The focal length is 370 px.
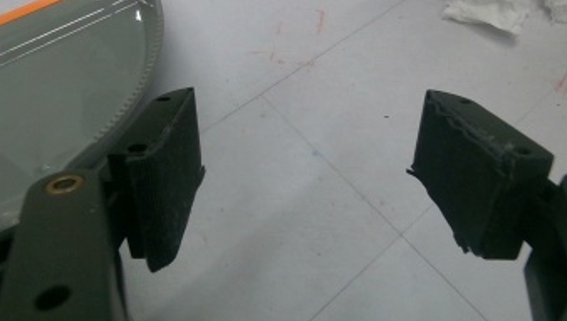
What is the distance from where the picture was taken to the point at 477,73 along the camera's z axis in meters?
0.184

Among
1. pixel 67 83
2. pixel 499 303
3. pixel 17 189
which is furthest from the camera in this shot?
pixel 67 83

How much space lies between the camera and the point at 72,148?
0.563 ft

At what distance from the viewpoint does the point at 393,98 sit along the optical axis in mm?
179

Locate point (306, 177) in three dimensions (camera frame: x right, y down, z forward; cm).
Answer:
(1.0, 0.7, 16.1)

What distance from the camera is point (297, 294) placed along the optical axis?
139 millimetres

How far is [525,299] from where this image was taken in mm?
134

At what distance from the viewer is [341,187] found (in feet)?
0.519

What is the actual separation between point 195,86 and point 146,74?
0.028 m

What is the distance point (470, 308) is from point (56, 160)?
0.611 ft

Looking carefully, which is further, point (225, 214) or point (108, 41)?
point (108, 41)

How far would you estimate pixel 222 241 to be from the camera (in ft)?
0.490

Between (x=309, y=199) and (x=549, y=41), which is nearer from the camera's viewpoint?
(x=309, y=199)

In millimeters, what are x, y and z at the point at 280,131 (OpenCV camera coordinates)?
(-1, -14, 173)

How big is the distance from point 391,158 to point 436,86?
0.049 m

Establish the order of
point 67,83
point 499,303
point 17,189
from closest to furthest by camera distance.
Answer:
point 499,303 < point 17,189 < point 67,83

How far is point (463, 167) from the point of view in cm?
8.9

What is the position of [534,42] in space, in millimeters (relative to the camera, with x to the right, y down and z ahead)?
(135, -63, 191)

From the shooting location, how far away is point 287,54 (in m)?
0.195

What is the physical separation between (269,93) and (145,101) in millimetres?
62

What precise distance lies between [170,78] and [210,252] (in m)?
0.096

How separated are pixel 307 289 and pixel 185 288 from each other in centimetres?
4.7

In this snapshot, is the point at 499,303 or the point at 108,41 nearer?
the point at 499,303
